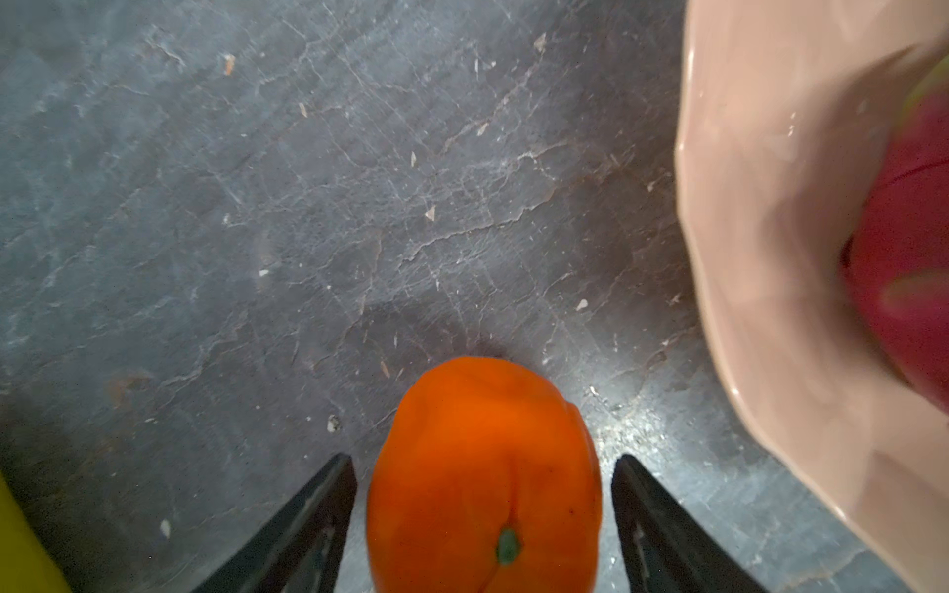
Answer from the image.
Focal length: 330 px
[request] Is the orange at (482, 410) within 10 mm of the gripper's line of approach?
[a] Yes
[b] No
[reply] [b] No
